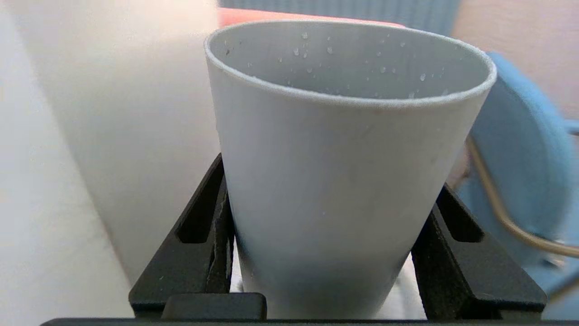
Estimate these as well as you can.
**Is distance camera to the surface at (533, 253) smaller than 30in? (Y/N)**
Y

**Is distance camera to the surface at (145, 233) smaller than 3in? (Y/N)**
N

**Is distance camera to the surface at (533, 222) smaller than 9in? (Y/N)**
N

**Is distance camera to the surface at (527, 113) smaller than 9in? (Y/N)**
N

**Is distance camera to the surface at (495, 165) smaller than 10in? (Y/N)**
N

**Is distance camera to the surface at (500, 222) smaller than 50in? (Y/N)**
Y

